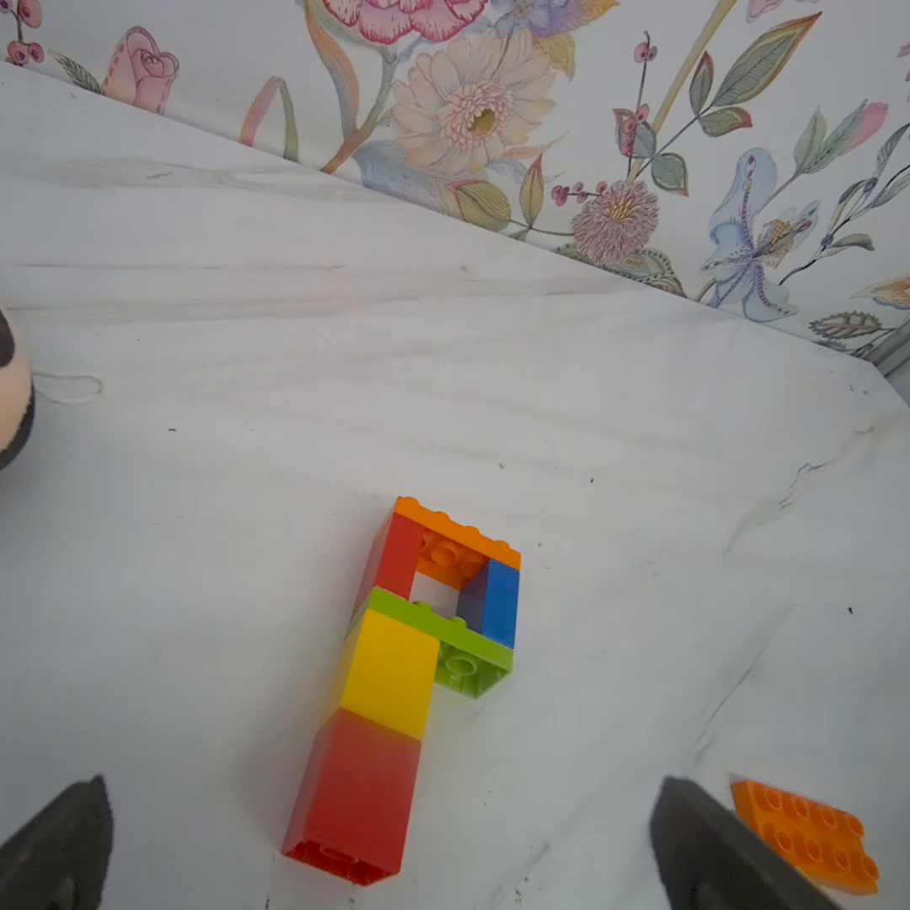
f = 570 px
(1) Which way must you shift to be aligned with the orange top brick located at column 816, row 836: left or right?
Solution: right
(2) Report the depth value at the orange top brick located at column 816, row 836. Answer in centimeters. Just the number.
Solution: 25.8
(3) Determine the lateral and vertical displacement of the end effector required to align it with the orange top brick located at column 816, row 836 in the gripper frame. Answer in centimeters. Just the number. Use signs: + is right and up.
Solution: 19.7, -15.8
